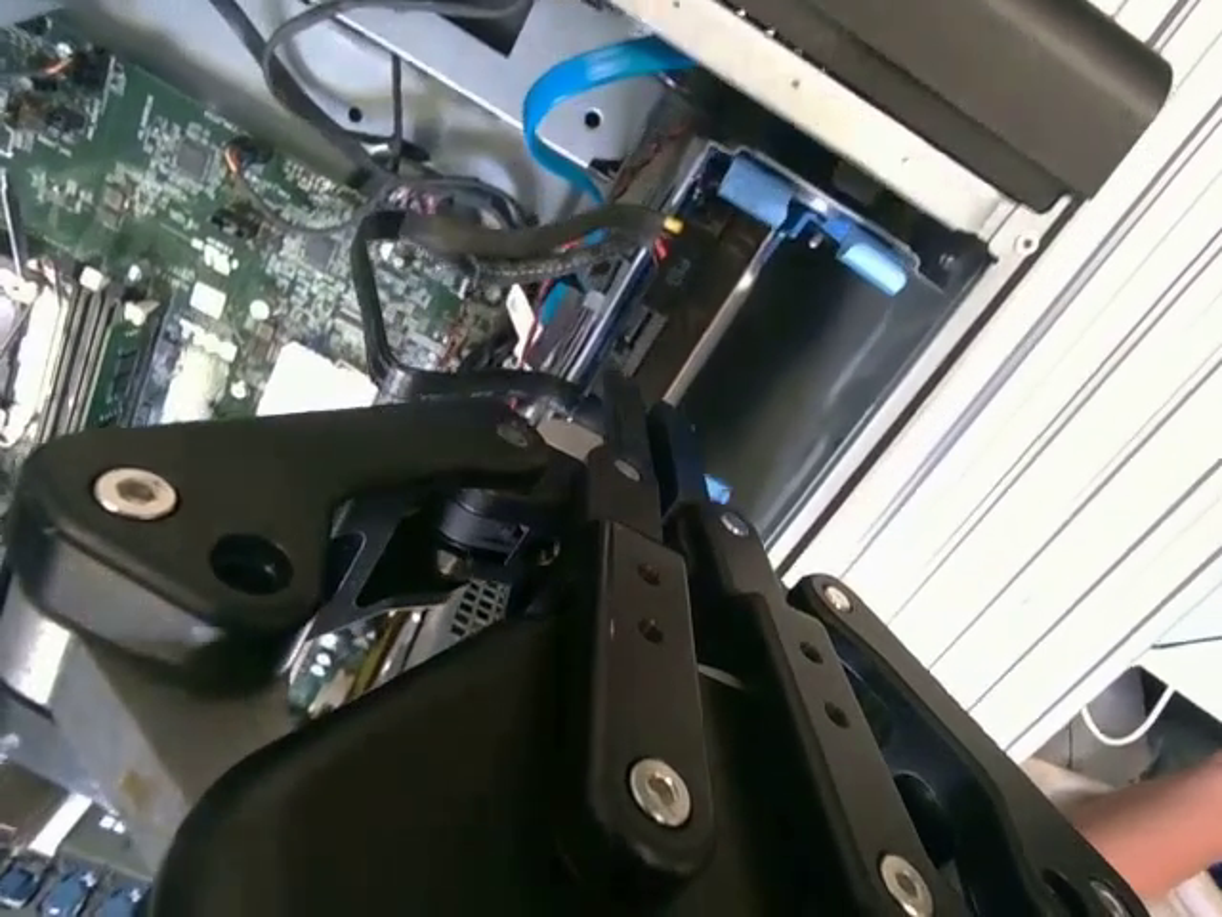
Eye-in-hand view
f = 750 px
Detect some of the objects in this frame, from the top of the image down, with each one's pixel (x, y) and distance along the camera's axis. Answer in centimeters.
blue ribbon cable: [627, 60]; 15.6 cm
black cable: [281, 83]; 29.5 cm
black cable: [235, 163]; 28.9 cm
green circuit board: [115, 172]; 30.6 cm
black cable: [503, 207]; 30.7 cm
blue ribbon cable: [556, 295]; 24.5 cm
black cable: [497, 346]; 32.9 cm

